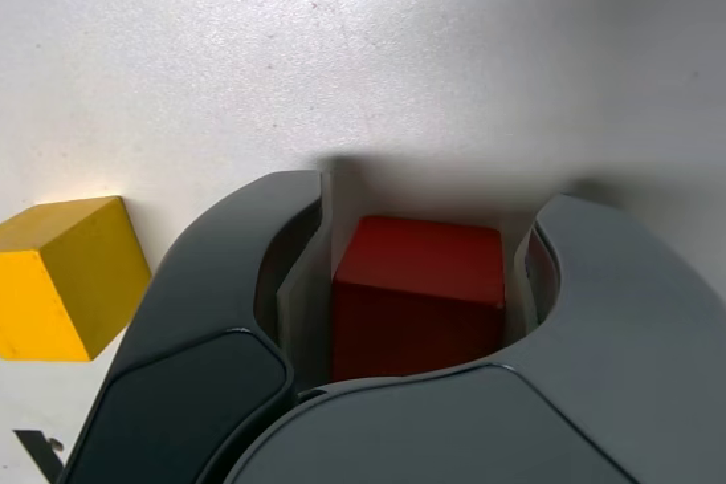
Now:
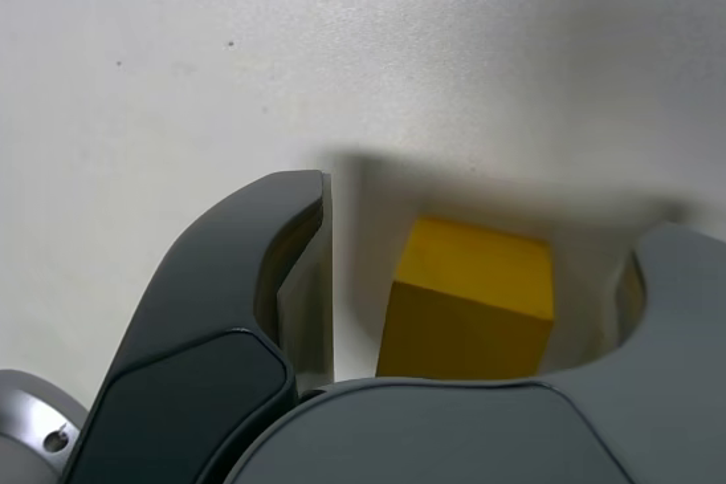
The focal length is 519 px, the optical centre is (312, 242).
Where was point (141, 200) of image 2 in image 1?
out of view
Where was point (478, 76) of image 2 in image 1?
out of view
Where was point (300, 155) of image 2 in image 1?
out of view
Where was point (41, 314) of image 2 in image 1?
out of view
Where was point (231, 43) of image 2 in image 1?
out of view
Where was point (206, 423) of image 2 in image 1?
on the gripper
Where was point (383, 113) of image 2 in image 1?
out of view
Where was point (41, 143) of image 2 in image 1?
out of view
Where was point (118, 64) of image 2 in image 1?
out of view
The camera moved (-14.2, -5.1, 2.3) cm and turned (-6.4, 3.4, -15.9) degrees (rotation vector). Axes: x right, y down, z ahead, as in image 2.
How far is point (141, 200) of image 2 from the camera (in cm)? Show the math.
Same point in image 1: out of view, so can't triangulate
Estimated depth ≈ 19.7 cm
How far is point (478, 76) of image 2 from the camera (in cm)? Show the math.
Same point in image 1: out of view, so can't triangulate
Estimated depth ≈ 13.4 cm
